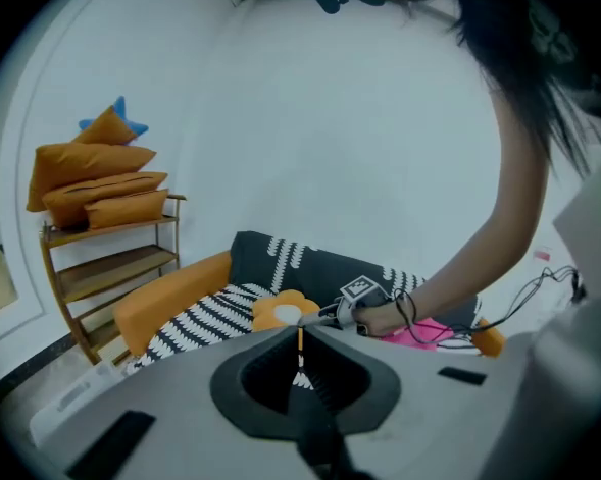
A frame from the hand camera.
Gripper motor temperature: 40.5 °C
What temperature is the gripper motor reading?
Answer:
The gripper motor reads 40.5 °C.
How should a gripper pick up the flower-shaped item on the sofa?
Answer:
It looks soft, so close gently around one of its petals and lift slowly.
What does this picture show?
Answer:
A person reaches an arm over a pale table with a dark gripper in front, while behind it are a sofa with a black and white patterned cover and a shelf stacked with orange cushions.
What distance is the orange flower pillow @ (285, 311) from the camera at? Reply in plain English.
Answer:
Looks like 582 millimetres.
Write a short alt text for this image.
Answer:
Wide-angle view of a room with an arm reaching over a table near a sofa and a wooden shelf.
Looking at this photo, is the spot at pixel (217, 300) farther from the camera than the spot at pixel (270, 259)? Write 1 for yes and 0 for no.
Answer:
0
